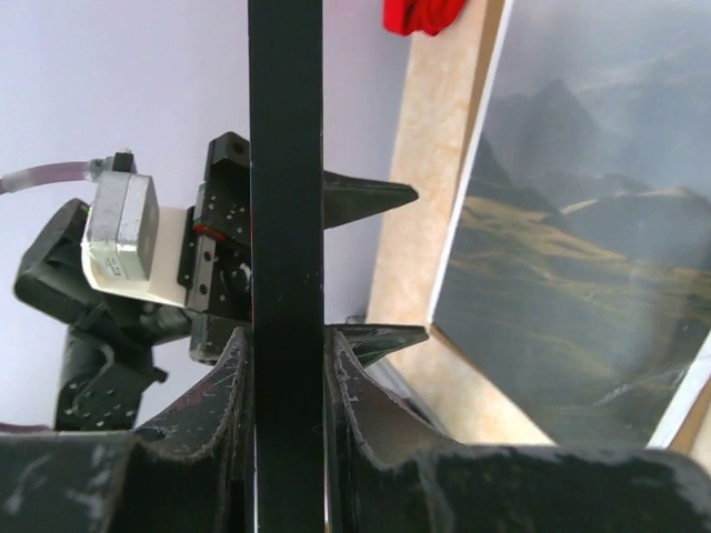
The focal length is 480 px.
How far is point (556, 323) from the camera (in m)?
0.43
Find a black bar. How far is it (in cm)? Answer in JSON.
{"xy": [284, 21], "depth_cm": 11.2}
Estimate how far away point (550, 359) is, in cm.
43.6
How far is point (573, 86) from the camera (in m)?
0.40
